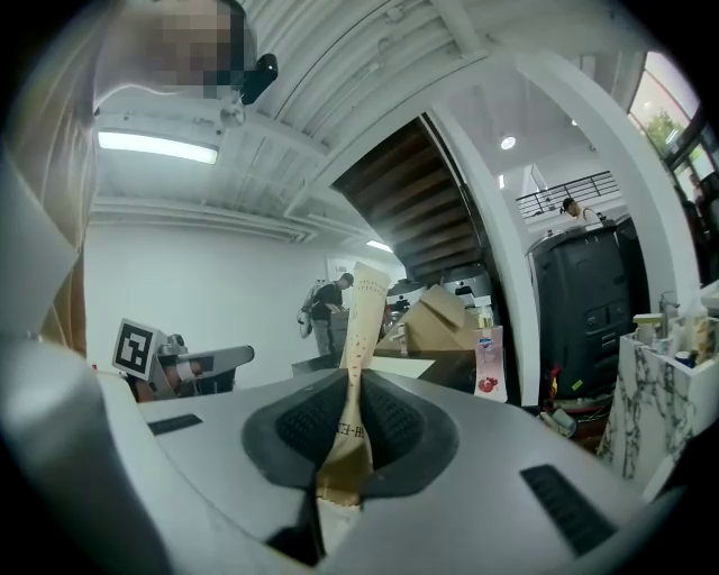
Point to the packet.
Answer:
[357,338]

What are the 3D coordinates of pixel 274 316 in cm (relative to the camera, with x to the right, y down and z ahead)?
(-139.1, 52.0, 262.6)

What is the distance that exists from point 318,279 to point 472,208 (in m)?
2.99

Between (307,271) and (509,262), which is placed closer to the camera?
(509,262)

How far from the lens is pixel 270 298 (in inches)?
103.91

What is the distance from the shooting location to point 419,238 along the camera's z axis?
261.1 cm

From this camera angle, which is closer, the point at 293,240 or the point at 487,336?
the point at 487,336

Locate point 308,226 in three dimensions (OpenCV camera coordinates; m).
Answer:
(-0.892, -1.039, 2.861)

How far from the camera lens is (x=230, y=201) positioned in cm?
209.3

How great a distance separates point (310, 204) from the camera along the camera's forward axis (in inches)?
100.16

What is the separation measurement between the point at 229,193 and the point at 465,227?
135.00 inches

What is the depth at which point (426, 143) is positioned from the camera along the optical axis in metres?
1.47

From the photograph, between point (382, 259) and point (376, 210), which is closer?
point (376, 210)

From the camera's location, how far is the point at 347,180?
2.04m

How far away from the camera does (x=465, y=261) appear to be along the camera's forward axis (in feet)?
8.28

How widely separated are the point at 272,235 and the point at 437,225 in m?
2.65

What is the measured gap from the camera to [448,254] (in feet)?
8.33

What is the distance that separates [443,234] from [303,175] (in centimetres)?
216.5
